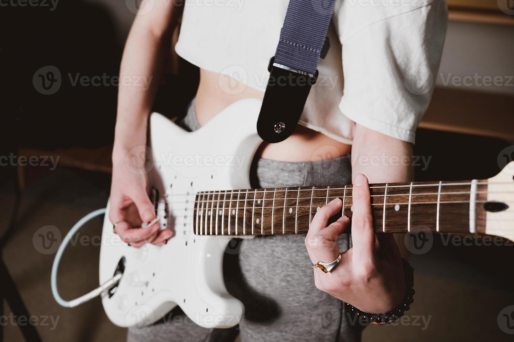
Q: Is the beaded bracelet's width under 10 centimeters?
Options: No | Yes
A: Yes
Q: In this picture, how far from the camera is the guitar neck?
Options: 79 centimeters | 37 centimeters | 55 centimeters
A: 55 centimeters
